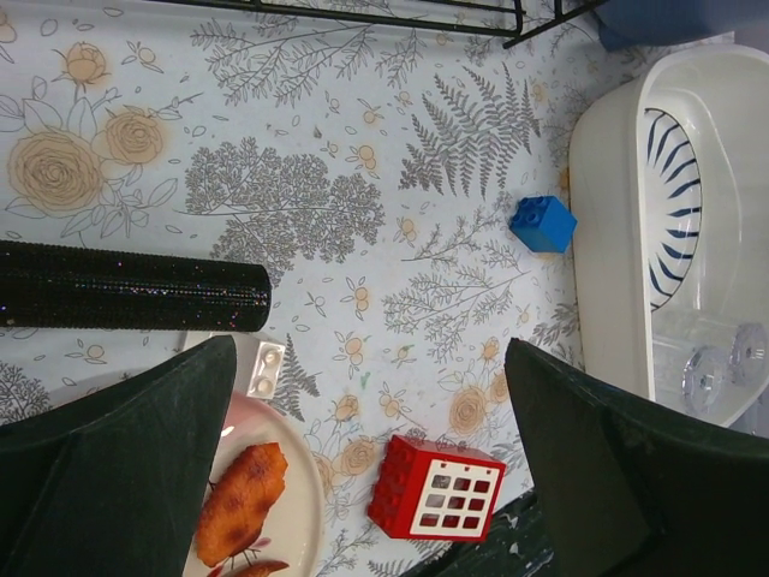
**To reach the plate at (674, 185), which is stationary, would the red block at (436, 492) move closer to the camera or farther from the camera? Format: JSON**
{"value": "farther"}

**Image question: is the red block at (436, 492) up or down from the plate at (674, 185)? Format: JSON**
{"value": "down"}

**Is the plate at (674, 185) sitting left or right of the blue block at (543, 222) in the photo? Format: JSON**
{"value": "right"}

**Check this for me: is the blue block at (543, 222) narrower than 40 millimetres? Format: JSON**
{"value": false}

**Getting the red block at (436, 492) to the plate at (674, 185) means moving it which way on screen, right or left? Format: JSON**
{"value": "right"}

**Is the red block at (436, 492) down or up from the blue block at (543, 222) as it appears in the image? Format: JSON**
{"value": "down"}

